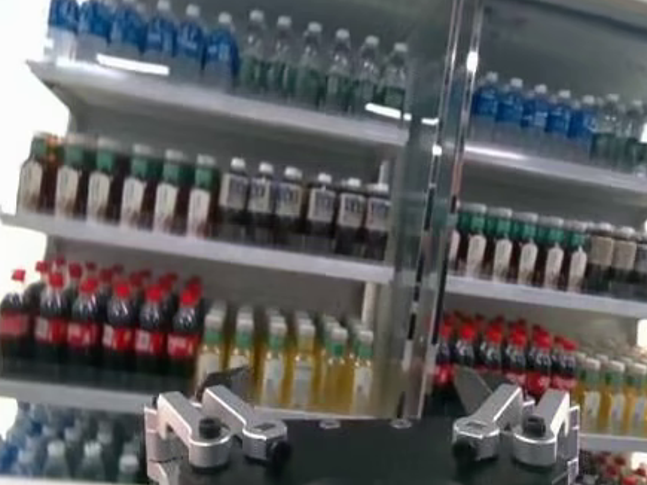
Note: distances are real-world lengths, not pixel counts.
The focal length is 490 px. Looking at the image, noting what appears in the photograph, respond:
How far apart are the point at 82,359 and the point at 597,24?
1591 mm

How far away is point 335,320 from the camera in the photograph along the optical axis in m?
1.239

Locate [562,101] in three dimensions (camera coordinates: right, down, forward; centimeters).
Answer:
(66.4, -38.8, 136.0)

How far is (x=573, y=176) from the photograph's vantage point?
4.223ft

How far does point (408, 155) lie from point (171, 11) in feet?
2.161

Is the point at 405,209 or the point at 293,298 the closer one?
the point at 405,209

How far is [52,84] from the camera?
45.13 inches

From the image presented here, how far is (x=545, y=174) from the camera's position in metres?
1.287

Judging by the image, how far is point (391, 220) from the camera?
3.968ft

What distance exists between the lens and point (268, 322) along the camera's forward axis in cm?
119.4

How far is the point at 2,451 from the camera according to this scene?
1.049 meters

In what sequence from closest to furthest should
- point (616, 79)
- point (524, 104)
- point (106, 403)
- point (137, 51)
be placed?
point (106, 403) → point (137, 51) → point (524, 104) → point (616, 79)

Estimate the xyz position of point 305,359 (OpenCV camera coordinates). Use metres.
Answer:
(-0.041, 0.272, 1.137)

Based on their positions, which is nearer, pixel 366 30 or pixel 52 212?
pixel 52 212

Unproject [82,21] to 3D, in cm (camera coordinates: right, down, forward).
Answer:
(-54.9, -50.2, 112.6)

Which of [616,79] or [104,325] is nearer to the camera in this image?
[104,325]

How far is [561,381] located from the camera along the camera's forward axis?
124.0 centimetres

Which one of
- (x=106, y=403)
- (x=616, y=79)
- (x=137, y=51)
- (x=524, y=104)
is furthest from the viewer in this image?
(x=616, y=79)

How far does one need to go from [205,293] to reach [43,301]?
42.6 centimetres

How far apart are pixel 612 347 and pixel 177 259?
1.309m

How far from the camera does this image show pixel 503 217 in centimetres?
127.4

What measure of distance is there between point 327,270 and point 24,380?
27.31 inches

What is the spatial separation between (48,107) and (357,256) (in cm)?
104.5
